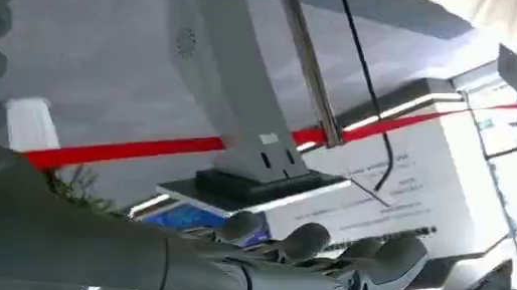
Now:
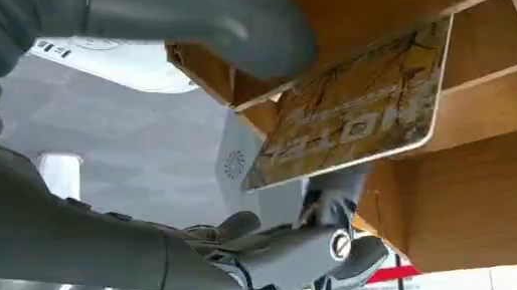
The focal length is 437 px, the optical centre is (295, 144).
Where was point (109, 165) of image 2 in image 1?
[79, 101]
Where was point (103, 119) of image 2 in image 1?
[54, 48]
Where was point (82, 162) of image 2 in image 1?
[52, 103]
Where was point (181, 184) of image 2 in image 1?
[160, 109]
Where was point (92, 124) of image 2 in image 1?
[45, 56]
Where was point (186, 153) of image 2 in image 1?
[154, 71]
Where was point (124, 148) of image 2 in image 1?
[88, 78]
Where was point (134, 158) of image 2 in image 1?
[102, 88]
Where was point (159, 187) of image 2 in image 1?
[139, 117]
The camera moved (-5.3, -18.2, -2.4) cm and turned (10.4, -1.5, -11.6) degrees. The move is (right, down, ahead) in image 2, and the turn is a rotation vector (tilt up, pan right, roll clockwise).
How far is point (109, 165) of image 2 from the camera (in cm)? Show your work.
Match in image 1: (79, 101)
Lens distortion: small
Corrected for the turn = (79, 101) rotated by (-10.4, 1.5, 11.6) degrees = (100, 139)
Parallax in y = 139 - 165 = -26 px
Pixels from centre = 139 - 144 = -5 px
Depth = (focal length * move down - pixels from centre * move ahead) / parallax = (437 * (-18.2) - (-5) * (-2.4)) / (-26) = (-7953.4 - 12) / (-26) = -7965.4 / (-26) = 306.4 cm
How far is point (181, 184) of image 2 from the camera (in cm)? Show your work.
Match in image 1: (160, 109)
Lens distortion: small
Corrected for the turn = (160, 109) rotated by (-10.4, 1.5, 11.6) degrees = (175, 163)
Parallax in y = 163 - 184 = -21 px
Pixels from centre = 163 - 144 = 19 px
Depth = (focal length * move down - pixels from centre * move ahead) / parallax = (437 * (-18.2) - 19 * (-2.4)) / (-21) = (-7953.4 - (-45.6)) / (-21) = -7907.8 / (-21) = 376.6 cm
